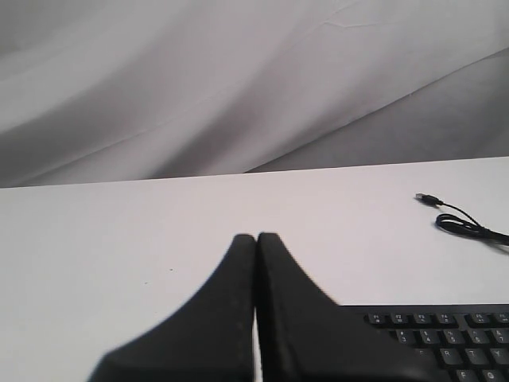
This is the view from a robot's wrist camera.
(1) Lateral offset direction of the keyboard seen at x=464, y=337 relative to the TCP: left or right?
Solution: Right
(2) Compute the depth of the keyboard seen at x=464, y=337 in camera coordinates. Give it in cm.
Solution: 32.3 cm
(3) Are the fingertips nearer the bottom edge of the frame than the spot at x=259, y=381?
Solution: No
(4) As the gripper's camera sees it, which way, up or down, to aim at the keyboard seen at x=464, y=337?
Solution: Down
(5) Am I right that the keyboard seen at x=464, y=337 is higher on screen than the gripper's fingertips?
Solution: No
